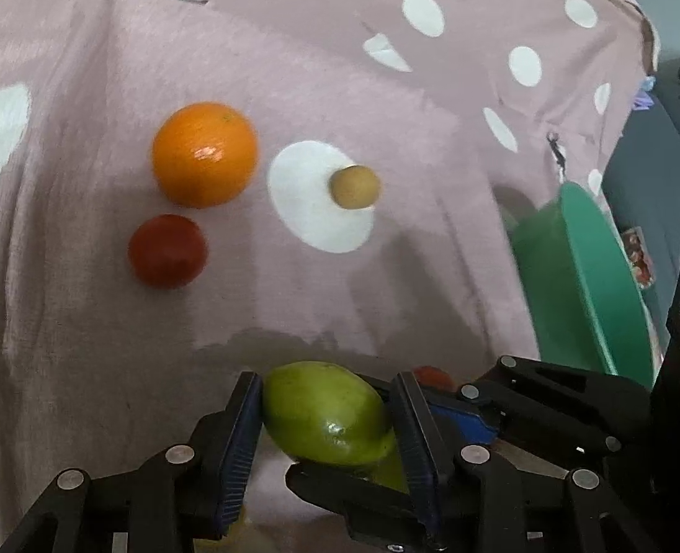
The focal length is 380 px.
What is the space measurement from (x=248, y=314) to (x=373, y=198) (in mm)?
99

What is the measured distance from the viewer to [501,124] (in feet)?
1.448

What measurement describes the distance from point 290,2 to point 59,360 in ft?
1.076

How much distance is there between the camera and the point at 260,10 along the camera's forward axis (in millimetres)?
249

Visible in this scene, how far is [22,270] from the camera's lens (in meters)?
0.093

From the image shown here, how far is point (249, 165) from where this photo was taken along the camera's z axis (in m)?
0.154

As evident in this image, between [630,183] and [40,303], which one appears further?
[630,183]

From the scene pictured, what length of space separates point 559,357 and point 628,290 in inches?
7.55

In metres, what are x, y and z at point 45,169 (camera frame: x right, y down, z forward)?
(-0.105, -0.039, 0.103)

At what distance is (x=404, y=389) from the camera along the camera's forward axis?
0.358 feet

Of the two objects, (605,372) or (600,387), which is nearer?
(600,387)

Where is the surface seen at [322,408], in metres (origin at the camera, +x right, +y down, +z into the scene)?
(-0.005, 0.037, 0.104)

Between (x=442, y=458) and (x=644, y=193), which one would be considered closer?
(x=442, y=458)

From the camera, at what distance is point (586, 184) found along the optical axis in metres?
0.613

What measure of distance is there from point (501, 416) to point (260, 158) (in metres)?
0.169

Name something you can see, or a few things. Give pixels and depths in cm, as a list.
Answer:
- green mango (325,412): 10.3 cm
- green bowl (599,281): 34.2 cm
- small red fruit (432,374): 17.9 cm
- small tan fruit (355,185): 20.5 cm
- pink dotted cloth (22,294): 9.3 cm

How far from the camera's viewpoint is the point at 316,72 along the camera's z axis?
0.718 ft

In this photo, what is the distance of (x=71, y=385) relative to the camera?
10.6cm
